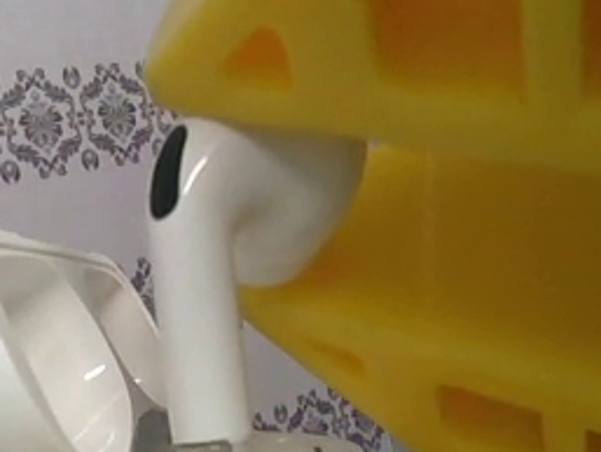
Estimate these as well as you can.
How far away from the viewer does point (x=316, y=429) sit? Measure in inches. It's 29 inches away.
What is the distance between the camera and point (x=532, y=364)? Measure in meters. Around 0.07 meters.
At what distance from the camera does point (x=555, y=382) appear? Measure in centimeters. About 7 centimeters.
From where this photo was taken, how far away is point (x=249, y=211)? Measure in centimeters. Roughly 7 centimeters.
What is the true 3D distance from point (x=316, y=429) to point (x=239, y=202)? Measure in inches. They're about 27 inches apart.
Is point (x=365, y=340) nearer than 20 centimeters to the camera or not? Yes.
